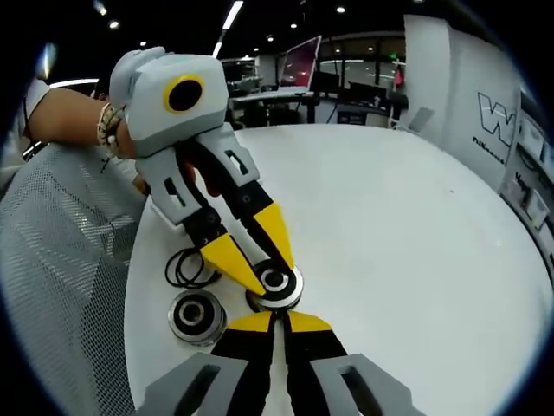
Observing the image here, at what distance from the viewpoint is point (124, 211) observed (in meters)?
0.194

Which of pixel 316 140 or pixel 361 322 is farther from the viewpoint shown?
pixel 316 140

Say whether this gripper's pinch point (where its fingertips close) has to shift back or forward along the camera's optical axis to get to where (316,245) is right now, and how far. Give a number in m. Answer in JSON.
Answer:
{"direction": "forward", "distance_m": 0.049}

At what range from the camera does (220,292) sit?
5.36 inches

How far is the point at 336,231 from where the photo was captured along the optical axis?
18.9 cm

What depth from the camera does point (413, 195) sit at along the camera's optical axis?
0.826ft

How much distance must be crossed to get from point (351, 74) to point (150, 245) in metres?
3.647

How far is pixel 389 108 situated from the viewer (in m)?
1.606

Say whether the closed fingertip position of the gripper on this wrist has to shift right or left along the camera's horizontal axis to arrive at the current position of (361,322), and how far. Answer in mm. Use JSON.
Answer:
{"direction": "right", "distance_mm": 60}

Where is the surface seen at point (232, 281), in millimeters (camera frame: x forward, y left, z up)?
(145, 39, -52)

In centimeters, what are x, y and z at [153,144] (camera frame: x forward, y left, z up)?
(9.4, 8.4, 5.1)

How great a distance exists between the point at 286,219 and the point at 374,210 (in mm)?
118

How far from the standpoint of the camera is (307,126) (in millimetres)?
548

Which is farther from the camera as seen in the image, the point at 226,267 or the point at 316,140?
the point at 316,140

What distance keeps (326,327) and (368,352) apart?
6.1 centimetres

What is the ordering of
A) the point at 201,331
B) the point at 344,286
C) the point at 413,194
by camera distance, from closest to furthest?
1. the point at 201,331
2. the point at 344,286
3. the point at 413,194

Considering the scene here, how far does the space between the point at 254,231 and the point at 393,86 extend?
2518 mm

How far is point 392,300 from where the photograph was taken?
12.6 cm

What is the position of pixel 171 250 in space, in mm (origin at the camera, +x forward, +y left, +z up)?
(166, 112, -31)

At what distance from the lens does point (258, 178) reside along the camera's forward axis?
0.134m

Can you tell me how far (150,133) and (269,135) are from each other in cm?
40.4

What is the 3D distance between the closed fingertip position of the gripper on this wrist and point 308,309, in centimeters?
2.0

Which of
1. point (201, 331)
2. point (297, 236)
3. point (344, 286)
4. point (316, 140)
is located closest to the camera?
point (201, 331)

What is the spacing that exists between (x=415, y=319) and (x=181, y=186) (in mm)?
214

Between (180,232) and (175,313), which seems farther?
(180,232)

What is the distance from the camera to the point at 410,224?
19.8cm

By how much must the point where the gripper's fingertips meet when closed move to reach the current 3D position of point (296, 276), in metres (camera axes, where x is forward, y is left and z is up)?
(0.003, -0.009, 0.021)
